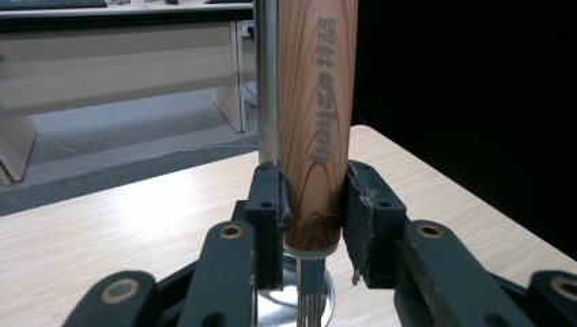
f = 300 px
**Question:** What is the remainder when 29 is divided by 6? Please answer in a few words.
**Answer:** The remainder is five

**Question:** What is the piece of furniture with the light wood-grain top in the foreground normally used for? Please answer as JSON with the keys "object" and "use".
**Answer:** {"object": "table", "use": "providing a flat surface on which to place items or work"}

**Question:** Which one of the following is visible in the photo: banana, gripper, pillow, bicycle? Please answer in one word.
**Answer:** Gripper

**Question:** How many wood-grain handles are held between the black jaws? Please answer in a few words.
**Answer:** Only one

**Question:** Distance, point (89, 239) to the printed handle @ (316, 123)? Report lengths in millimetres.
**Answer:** 438 millimeters

